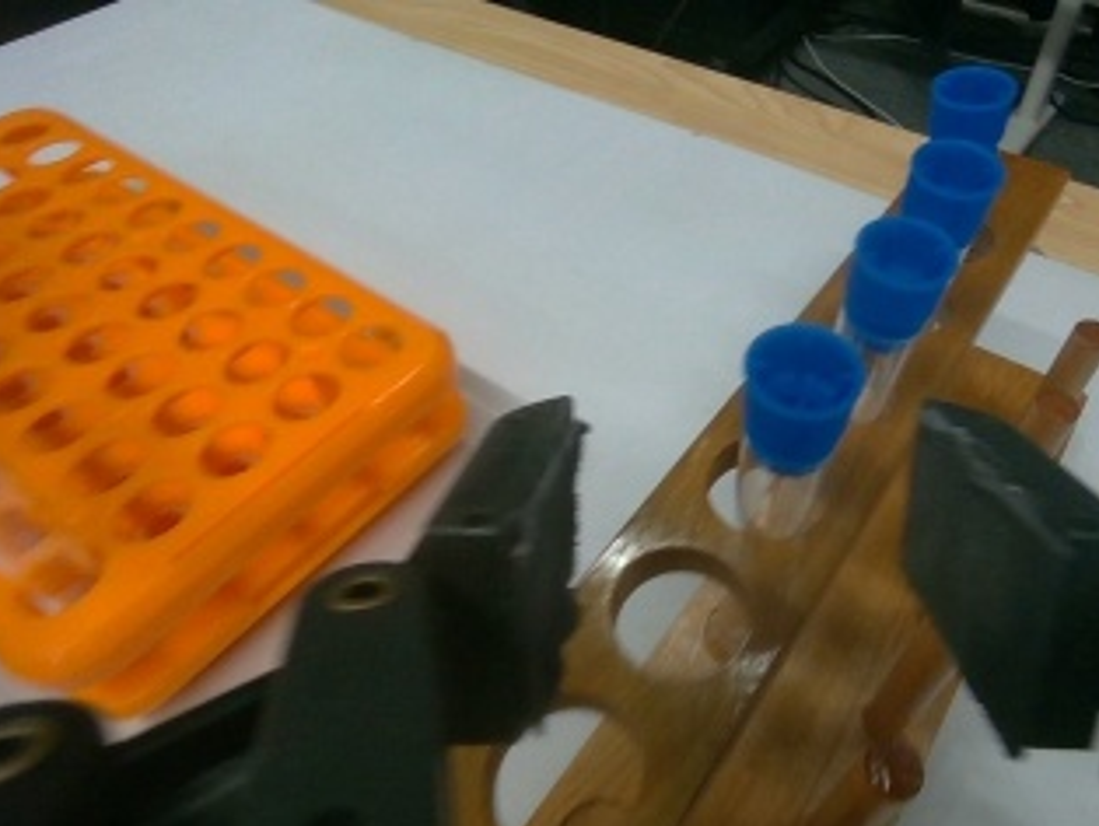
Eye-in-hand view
toward the wooden stand at column 789, row 754, the camera-relative depth direction for the blue cap at column 806, row 369: farther
The vertical direction in the picture that takes the blue cap at column 806, row 369 to the wooden stand at column 789, row 754 is down.
